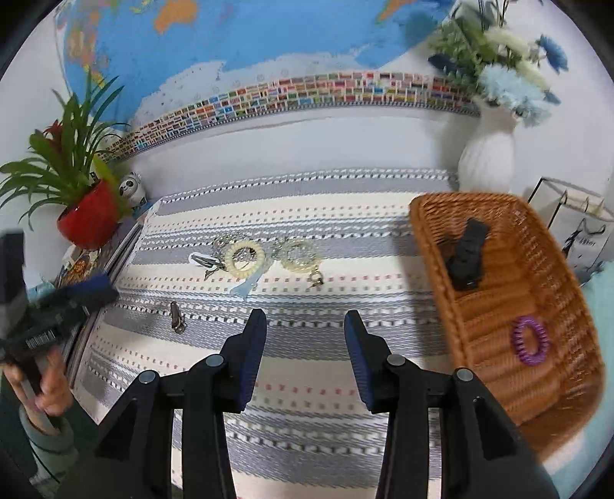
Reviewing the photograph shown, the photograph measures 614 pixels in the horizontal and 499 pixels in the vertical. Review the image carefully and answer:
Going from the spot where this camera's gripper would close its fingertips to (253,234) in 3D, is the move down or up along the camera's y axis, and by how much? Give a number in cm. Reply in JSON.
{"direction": "up", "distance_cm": 6.7}

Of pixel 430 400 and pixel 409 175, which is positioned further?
pixel 409 175

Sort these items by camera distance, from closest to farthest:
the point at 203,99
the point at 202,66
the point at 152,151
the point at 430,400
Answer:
the point at 430,400, the point at 202,66, the point at 203,99, the point at 152,151

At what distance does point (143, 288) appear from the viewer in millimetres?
305

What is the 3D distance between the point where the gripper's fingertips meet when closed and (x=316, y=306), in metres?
0.118

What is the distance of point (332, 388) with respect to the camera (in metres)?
0.187

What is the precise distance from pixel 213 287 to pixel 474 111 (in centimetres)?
48.5

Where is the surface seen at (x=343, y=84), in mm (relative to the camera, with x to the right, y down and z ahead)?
(57, -257, 285)

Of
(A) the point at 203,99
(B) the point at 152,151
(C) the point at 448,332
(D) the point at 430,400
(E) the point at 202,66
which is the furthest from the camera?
(B) the point at 152,151

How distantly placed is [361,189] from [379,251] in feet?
0.405

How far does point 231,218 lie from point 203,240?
5.8 cm

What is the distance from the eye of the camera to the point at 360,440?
0.493 ft

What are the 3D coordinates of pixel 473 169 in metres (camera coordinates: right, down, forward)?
(0.235, -0.121, 0.254)

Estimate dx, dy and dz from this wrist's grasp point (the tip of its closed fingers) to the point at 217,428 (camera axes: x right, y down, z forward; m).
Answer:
(-0.025, 0.011, -0.081)

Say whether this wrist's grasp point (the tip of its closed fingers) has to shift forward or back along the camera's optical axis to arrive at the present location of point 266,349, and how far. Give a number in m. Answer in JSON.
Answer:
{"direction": "forward", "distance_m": 0.093}

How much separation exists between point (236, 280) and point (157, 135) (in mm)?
371

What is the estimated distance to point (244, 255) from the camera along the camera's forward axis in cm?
31.1

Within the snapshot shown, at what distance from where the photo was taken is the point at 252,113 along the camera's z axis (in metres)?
0.338

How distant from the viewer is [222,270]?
301mm

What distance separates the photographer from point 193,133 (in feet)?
1.222

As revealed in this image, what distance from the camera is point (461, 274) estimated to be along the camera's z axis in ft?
0.577

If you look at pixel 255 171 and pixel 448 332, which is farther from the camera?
pixel 255 171

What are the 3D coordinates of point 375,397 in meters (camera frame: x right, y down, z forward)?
(0.022, 0.045, 0.063)

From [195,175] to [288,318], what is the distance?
1.257 ft

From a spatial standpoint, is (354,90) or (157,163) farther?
(157,163)

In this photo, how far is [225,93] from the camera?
0.309 metres

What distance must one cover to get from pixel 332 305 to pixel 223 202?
0.273 metres
